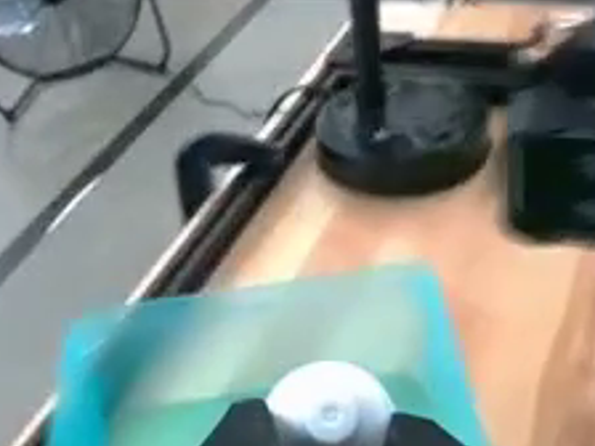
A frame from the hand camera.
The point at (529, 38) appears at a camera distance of 74 centimeters.
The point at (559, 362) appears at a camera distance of 46 centimeters.
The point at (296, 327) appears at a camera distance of 45 centimeters.
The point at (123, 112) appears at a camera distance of 263 centimeters.
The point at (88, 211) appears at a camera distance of 223 centimeters.
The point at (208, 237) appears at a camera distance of 57 centimeters.
